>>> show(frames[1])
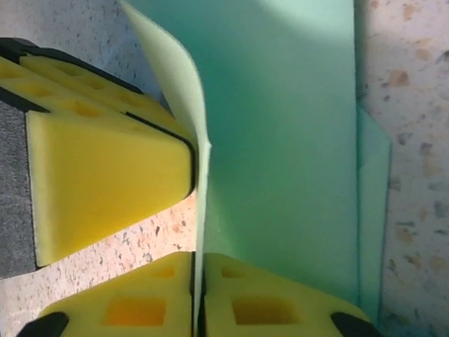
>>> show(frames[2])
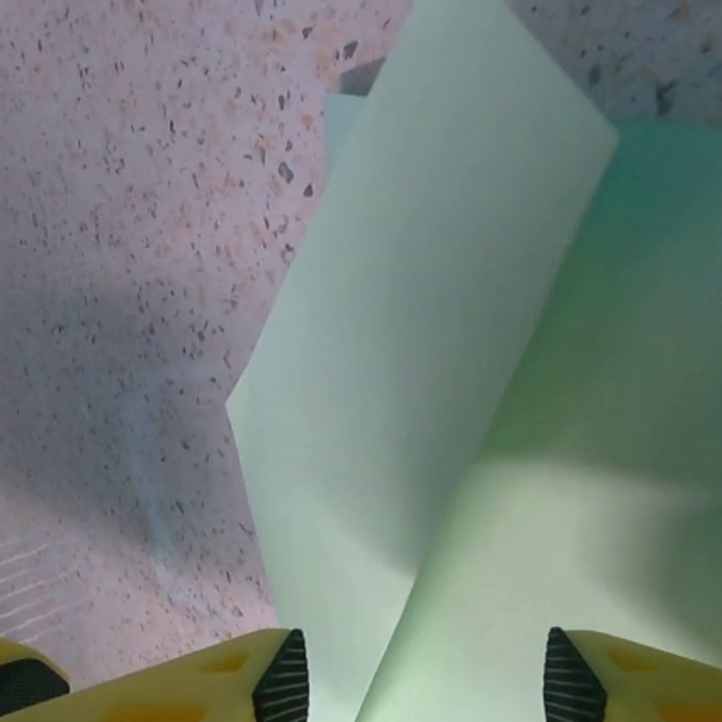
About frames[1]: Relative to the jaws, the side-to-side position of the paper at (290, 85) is 2.1 centimeters to the right.
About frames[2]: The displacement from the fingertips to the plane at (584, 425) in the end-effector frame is 2.3 centimeters to the right, 2.7 centimeters up and 2.0 centimeters forward.
